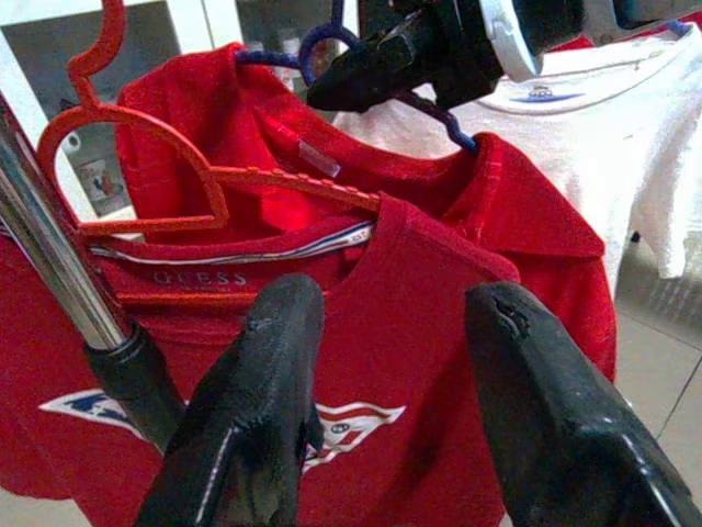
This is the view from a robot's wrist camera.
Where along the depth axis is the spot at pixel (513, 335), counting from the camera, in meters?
0.07 m.

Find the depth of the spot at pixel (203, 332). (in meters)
0.22 m.

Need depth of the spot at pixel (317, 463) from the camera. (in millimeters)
313 mm.

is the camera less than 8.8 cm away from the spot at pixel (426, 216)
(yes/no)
No.

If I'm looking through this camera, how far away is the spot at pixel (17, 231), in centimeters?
16 cm.

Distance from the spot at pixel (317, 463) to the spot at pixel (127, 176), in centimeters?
23 cm.

